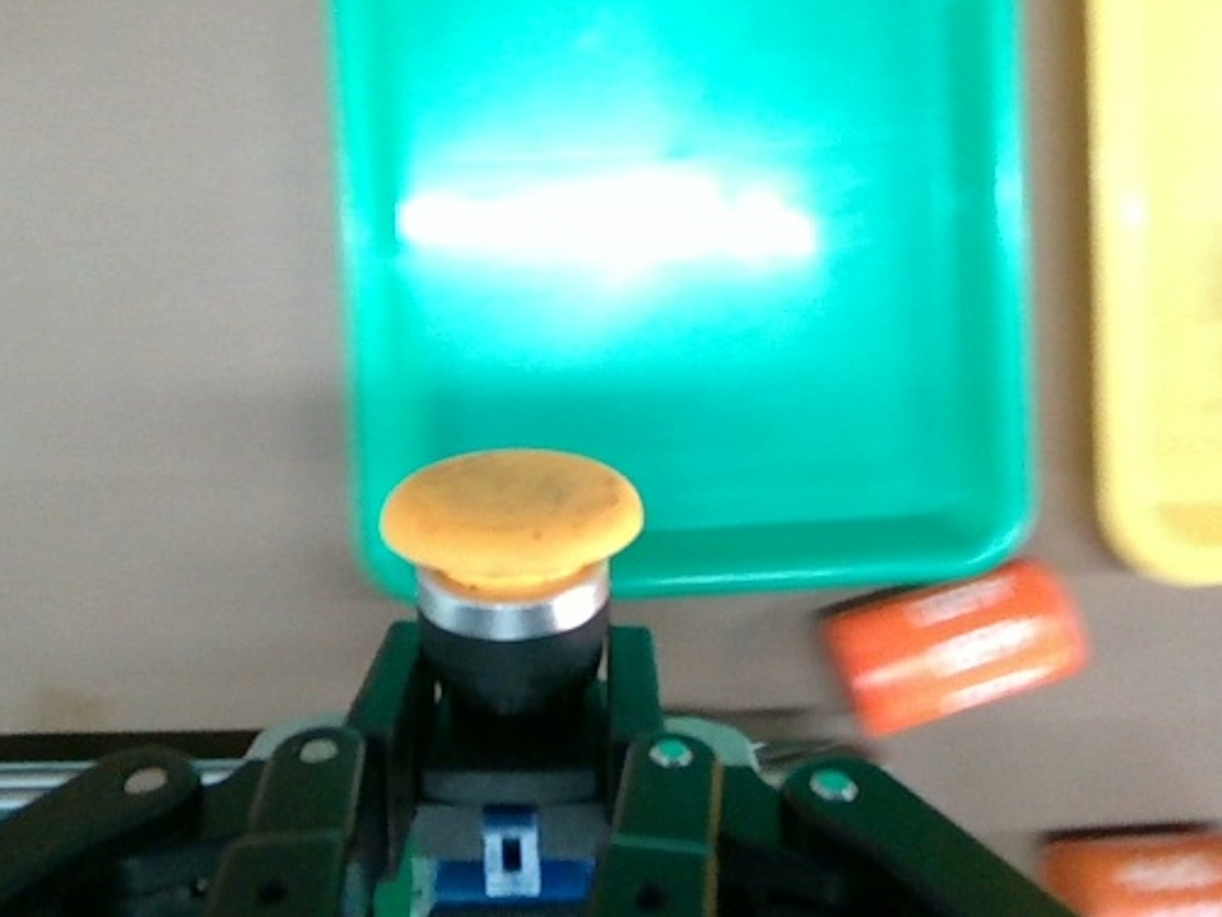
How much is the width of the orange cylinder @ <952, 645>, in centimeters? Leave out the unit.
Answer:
4.3
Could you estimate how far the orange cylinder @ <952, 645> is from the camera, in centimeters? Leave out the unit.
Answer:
34.5
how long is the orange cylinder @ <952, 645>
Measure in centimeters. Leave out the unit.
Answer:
9.0
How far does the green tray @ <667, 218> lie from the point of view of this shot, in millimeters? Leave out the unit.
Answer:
369
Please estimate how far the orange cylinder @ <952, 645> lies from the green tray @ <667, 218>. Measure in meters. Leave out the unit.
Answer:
0.192
